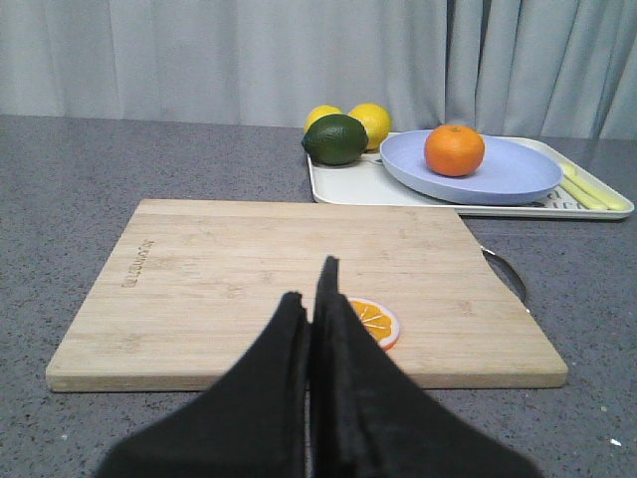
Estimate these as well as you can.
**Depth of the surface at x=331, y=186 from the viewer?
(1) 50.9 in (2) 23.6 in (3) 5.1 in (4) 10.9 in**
2

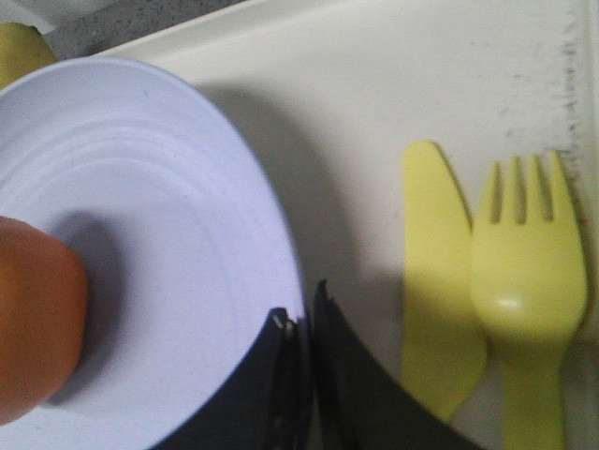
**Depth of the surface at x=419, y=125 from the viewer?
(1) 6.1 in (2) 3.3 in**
1

